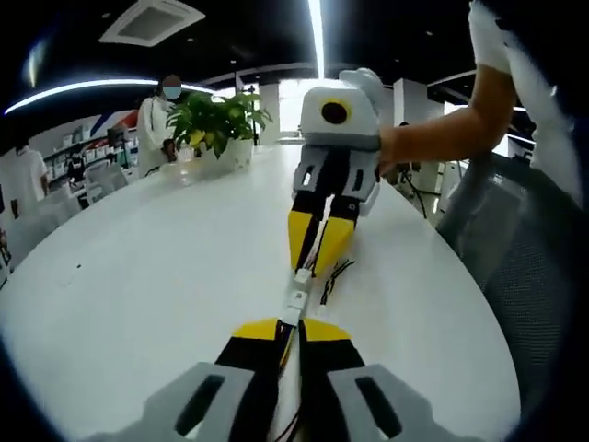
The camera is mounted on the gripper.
camera depth of the point at (x=317, y=332): 84 millimeters
camera depth of the point at (x=430, y=278): 172 millimeters
camera depth of the point at (x=148, y=238): 263 millimeters
camera depth of the point at (x=126, y=209): 407 millimeters
camera depth of the point at (x=236, y=233): 272 millimeters
camera depth of the point at (x=197, y=89): 3812 millimeters
the point at (x=201, y=260) range from camera: 215 millimeters
